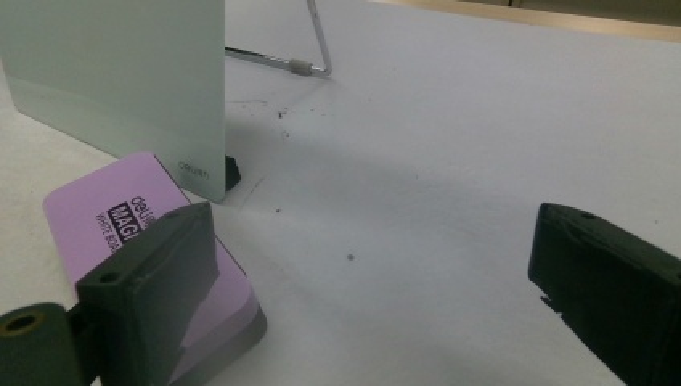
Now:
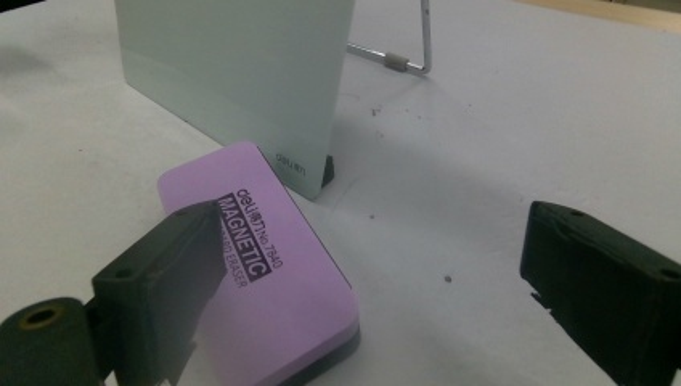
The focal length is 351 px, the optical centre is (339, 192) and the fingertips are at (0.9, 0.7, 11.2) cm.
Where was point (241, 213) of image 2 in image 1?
[135, 220]
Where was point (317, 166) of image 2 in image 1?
[218, 168]
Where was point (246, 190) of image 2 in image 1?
[141, 197]
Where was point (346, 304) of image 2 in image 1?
[238, 290]
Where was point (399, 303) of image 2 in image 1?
[304, 286]
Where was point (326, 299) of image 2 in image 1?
[219, 288]
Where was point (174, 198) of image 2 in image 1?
[61, 217]
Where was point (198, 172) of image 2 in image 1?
[89, 187]
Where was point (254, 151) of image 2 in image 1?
[151, 160]
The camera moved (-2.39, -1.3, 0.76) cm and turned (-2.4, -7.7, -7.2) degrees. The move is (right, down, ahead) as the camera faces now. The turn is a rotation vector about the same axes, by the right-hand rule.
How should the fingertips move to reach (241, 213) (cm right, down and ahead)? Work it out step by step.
Same point in image 1: (135, 220)
Lens distortion: small
With the camera's turn undone = (135, 220) rotated by (2.4, 7.7, 7.2) degrees = (193, 183)
Shift in x = 193 - 241 = -48 px
Pixels from centre = 193 - 339 = -146 px
Depth = (focal length × move right - pixels from centre × move ahead) / shift = (351 × (-2.39) - (-146) × 0.76) / (-48) = (-838.89 - (-110.96)) / (-48) = -727.93 / (-48) = 15.2 cm
Right of the camera = (x - centre x) × depth / focal length = (241 - 339) × 15.2 / 351 = -4.2 cm
Down from the camera = (y - centre y) × depth / focal length = (213 - 192) × 15.2 / 351 = 0.9 cm
Offset = (right, down, depth) - fingertips = (-4.2, 0.9, 15.2) - (0.9, 0.7, 11.2) = (-5.1, 0.2, 4.0) cm
If I closed now, would that point be between the fingertips? no
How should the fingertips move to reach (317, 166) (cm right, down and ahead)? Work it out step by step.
Same point in image 1: (218, 168)
Lens distortion: small
With the camera's turn undone = (218, 168) rotated by (2.4, 7.7, 7.2) degrees = (273, 143)
Shift in x = 273 - 317 = -44 px
Pixels from centre = 273 - 339 = -66 px
Depth = (focal length × move right - pixels from centre × move ahead) / shift = (351 × (-2.39) - (-66) × 0.76) / (-44) = (-838.89 - (-50.16)) / (-44) = -788.73 / (-44) = 17.9 cm
Right of the camera = (x - centre x) × depth / focal length = (317 - 339) × 17.9 / 351 = -1.1 cm
Down from the camera = (y - centre y) × depth / focal length = (166 - 192) × 17.9 / 351 = -1.3 cm
Offset = (right, down, depth) - fingertips = (-1.1, -1.3, 17.9) - (0.9, 0.7, 11.2) = (-2.0, -2.0, 6.7) cm
If I closed now, would that point be between the fingertips? no
